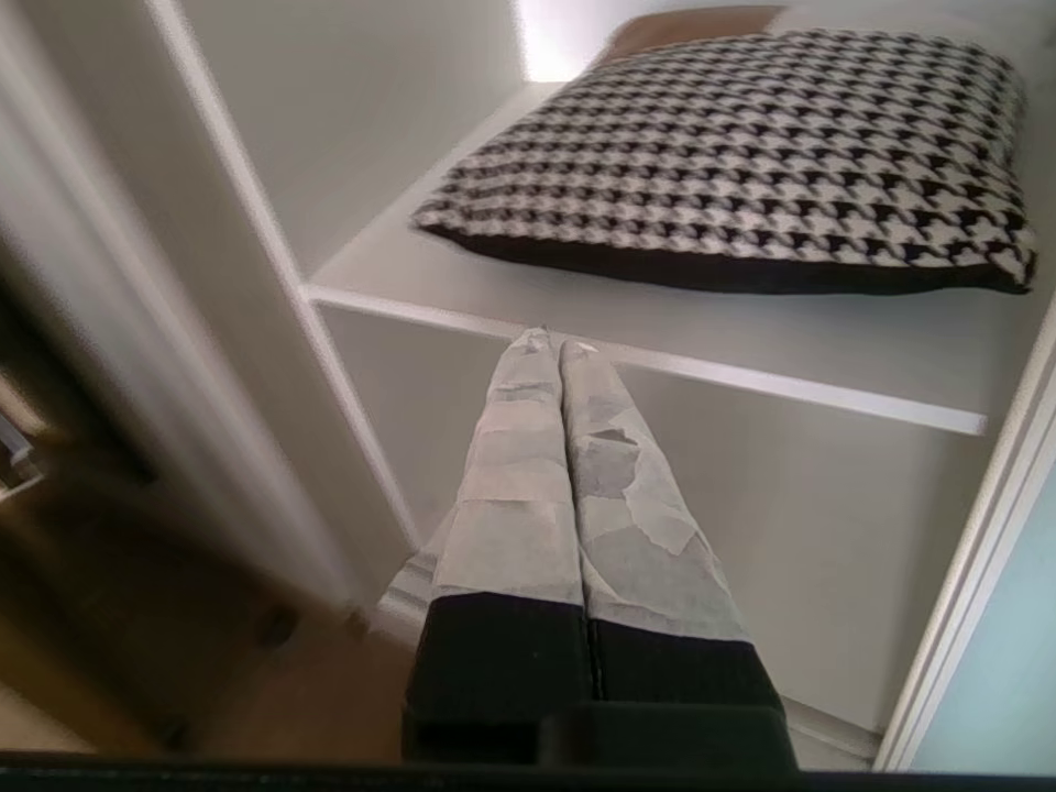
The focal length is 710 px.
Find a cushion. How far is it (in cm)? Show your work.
Location: (748, 165)
Edges: (460, 161), (1014, 161)
Size in the image = 1014 - 460 = 554 px
Real size ~ 38.3 cm
Depth = focal length * real size / size in the image = 710 * 38.3 / 554 = 49.1 cm
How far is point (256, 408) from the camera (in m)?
0.722
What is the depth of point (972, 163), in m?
0.409
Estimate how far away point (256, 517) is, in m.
0.870
